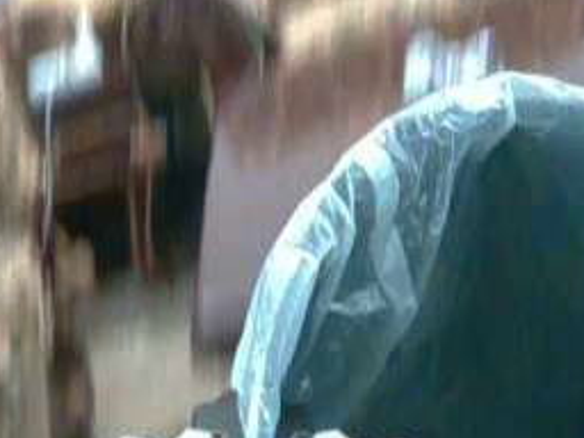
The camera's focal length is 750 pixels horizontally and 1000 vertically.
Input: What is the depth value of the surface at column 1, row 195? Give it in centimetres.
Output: 128 centimetres
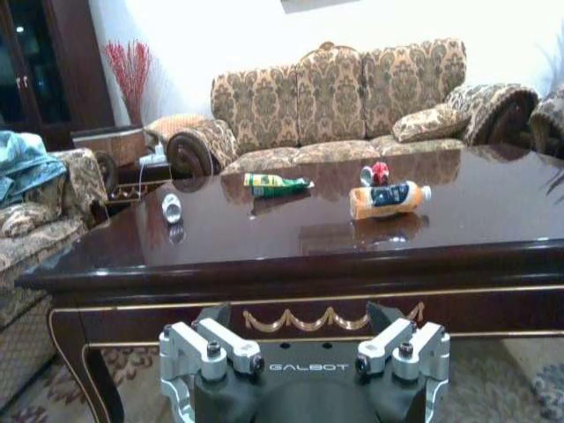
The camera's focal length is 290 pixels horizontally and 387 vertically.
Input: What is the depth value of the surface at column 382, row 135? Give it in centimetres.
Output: 223 centimetres
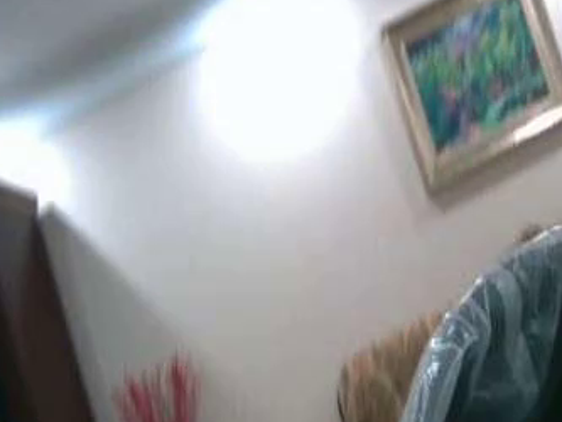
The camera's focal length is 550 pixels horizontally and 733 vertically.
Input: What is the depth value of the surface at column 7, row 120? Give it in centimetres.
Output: 307 centimetres
